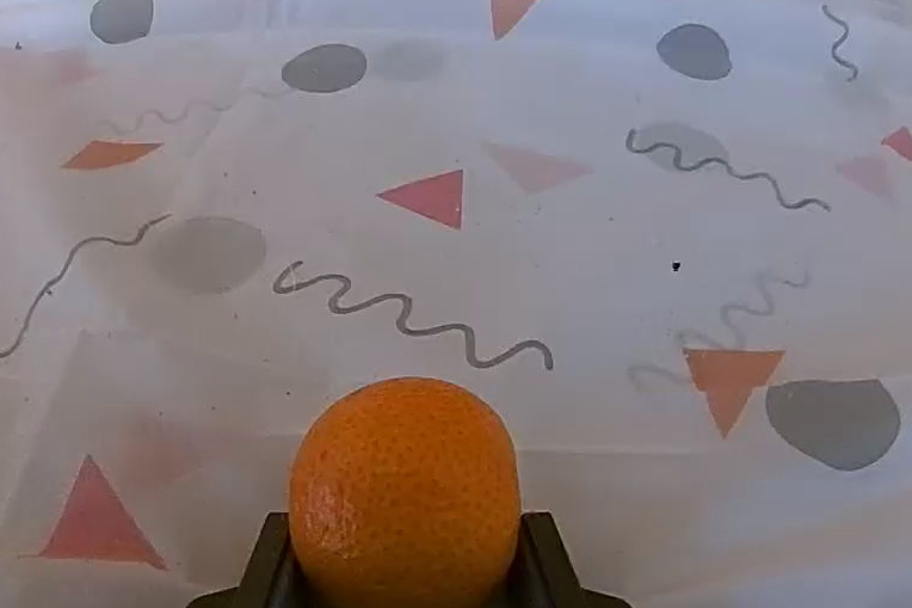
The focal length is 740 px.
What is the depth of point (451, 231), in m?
0.186
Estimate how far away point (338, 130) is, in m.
0.221
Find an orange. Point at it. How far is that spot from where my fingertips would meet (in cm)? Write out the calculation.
Where the fingertips would meet: at (410, 541), depth ≈ 12.9 cm
Orange: at (406, 499), depth ≈ 9.9 cm
Ahead = object depth - fingertip depth = 9.9 - 12.9 = -3.0 cm
Right of the fingertips ≈ -0.1 cm
Down from the fingertips ≈ -1.4 cm
Straight-line distance = √(ahead² + right² + down²) = √((-3.0)² + (-0.1)² + (-1.4)²) = 3.3 cm
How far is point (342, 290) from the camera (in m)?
0.171
